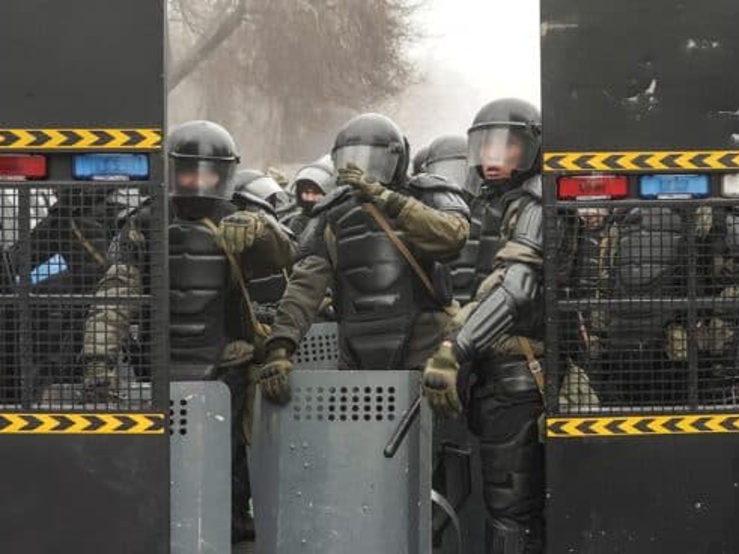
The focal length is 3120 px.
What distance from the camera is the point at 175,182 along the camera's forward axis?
15.4 meters

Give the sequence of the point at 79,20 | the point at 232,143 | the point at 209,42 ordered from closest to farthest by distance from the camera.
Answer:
the point at 79,20, the point at 232,143, the point at 209,42

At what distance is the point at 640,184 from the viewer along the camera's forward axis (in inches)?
438

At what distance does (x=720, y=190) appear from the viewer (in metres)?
11.1

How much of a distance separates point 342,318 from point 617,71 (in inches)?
206

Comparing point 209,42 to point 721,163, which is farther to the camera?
point 209,42

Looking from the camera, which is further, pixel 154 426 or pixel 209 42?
pixel 209 42

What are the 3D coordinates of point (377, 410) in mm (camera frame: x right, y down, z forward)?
(31, 555, 12989)

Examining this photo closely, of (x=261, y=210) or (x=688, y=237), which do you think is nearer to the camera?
(x=688, y=237)

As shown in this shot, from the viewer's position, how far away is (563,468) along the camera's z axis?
11.2 m

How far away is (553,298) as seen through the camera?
1115cm

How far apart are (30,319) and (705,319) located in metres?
2.42

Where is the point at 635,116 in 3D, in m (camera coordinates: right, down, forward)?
(0.94, -0.57, 11.06)

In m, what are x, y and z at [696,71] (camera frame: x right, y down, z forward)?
(1.16, -0.73, 11.08)

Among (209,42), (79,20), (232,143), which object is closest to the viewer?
(79,20)

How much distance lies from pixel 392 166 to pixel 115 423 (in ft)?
16.3

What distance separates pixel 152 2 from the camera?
10636 mm

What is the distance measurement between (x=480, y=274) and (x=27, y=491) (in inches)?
173

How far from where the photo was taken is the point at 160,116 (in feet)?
35.0

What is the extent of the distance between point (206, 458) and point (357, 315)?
388cm

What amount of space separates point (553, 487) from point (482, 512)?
447cm

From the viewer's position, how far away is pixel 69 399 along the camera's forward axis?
10.9 meters

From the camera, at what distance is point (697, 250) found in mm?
11139
